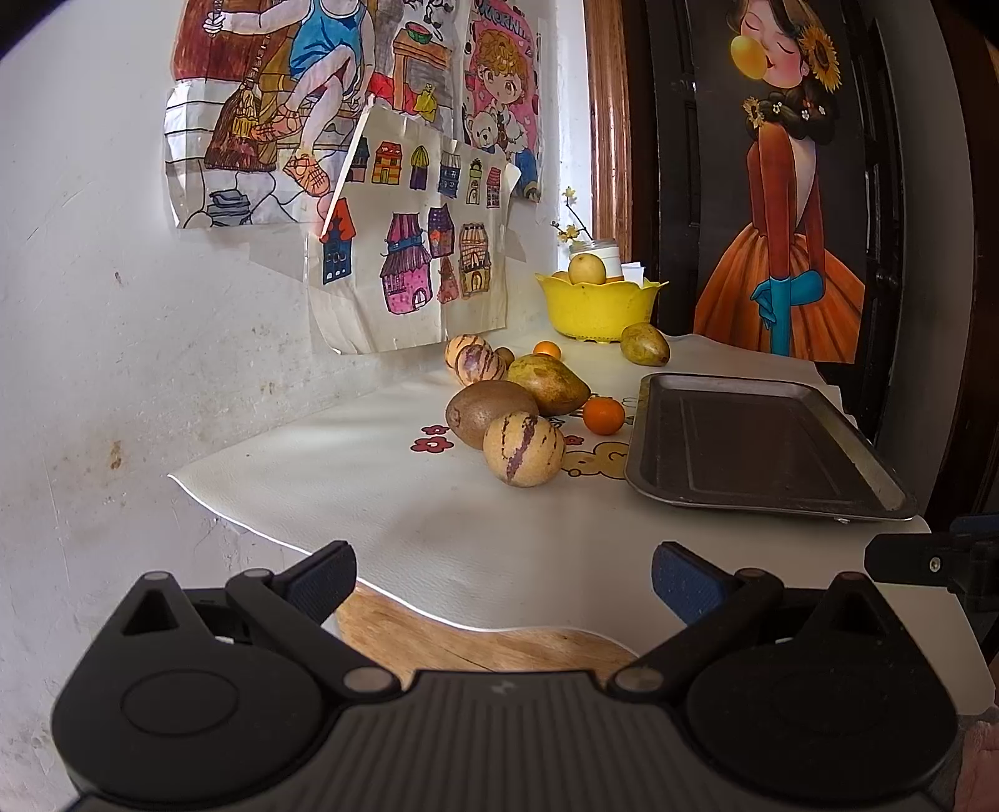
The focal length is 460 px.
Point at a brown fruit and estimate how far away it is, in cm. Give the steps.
Position in the image: (484, 401)
Opposite edges: (453, 431), (522, 387)
Apparent span = sqrt((522 - 453)^2 + (431 - 387)^2) = 82 px
Actual span: about 5.6 cm
Distance from the camera = focal length * actual span / apparent span = 460 * 5.6 / 82 = 31.4 cm
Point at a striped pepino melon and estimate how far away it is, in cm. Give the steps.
Position in the image: (522, 446)
Opposite edges: (483, 441), (562, 457)
Apparent span = sqrt((562 - 483)^2 + (457 - 441)^2) = 81 px
Actual span: about 4.6 cm
Distance from the camera = focal length * actual span / apparent span = 460 * 4.6 / 81 = 26.1 cm
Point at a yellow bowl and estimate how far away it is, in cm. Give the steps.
Position in the image: (584, 311)
Opposite edges: (547, 307), (650, 312)
Apparent span = sqrt((650 - 547)^2 + (312 - 307)^2) = 103 px
Actual span: about 16.1 cm
Distance from the camera = focal length * actual span / apparent span = 460 * 16.1 / 103 = 71.9 cm
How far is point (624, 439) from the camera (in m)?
0.347
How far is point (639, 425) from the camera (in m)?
0.343
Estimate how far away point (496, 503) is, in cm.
25.9
